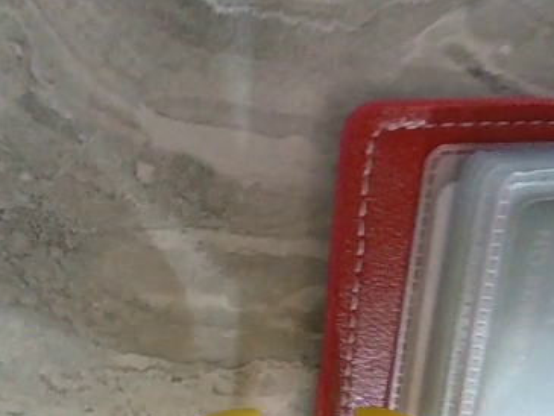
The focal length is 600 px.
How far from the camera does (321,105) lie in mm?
81

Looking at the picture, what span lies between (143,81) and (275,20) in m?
0.018

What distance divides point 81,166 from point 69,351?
0.094ft

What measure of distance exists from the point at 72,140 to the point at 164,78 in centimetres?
1.4

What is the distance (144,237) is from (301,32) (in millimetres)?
35

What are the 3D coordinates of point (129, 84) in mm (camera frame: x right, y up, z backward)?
(-18, 15, -75)

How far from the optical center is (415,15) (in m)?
0.079

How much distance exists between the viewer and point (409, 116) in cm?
8.2

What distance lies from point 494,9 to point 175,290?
6.0cm

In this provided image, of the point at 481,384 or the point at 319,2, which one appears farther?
the point at 481,384

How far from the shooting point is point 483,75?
0.278 feet

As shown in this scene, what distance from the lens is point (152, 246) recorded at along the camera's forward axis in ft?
0.277

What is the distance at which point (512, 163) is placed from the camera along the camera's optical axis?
8.5 cm

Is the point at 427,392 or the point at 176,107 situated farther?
the point at 427,392

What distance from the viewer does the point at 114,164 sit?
79 mm

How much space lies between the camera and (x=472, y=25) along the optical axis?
0.267 feet

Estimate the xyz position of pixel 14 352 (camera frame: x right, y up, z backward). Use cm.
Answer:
(-3.8, -2.1, -8.6)

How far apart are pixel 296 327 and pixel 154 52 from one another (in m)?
0.047

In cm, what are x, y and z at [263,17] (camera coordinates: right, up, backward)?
(-0.2, 2.4, -7.6)

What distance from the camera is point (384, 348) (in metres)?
0.096
